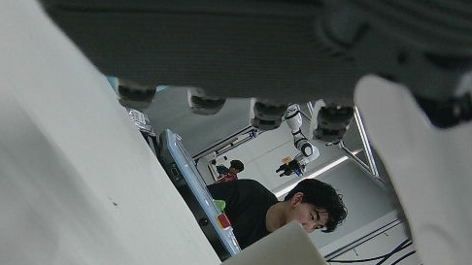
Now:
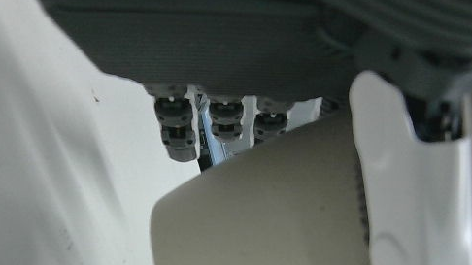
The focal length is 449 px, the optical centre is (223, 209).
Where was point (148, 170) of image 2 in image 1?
[160, 236]
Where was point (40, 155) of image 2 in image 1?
out of view
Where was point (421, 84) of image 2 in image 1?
on the gripper
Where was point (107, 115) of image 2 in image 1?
[124, 211]
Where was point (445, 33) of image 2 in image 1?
on the gripper
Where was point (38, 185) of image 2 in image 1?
out of view
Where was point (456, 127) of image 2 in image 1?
on the gripper
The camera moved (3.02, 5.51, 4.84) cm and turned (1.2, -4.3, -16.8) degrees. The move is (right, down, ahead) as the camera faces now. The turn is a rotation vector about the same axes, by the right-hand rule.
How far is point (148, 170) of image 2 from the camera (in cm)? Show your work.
In image 1: (160, 236)
Lens distortion: small
With the camera's turn undone = (160, 236) rotated by (-1.2, 4.3, 16.8) degrees = (187, 231)
Parallax in y = 231 - 170 = 61 px
Pixels from centre = 231 - 209 = 22 px
Depth = (focal length × move down - pixels from centre × move ahead) / parallax = (449 × 5.51 - 22 × 4.84) / 61 = (2473.99 - 106.48) / 61 = 2367.51 / 61 = 38.8 cm
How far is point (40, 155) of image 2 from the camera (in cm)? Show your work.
In image 1: out of view, so can't triangulate
Estimated depth ≈ 21.0 cm
